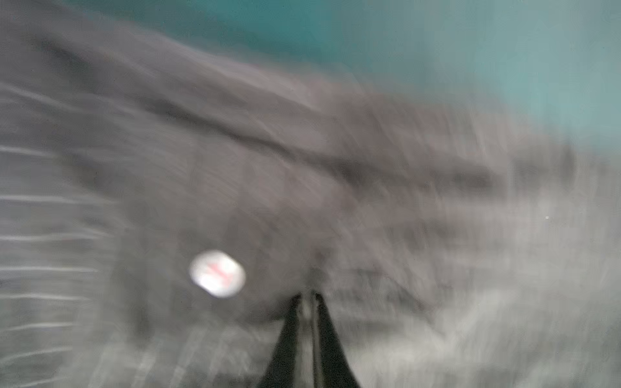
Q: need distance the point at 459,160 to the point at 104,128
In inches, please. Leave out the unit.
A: 4.8
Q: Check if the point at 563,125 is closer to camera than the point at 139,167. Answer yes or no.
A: no
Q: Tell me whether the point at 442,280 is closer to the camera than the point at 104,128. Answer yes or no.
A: no
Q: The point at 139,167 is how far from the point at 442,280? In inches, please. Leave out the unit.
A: 5.3
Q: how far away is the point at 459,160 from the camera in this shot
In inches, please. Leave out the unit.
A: 3.5
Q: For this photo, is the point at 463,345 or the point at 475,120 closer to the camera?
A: point at 475,120
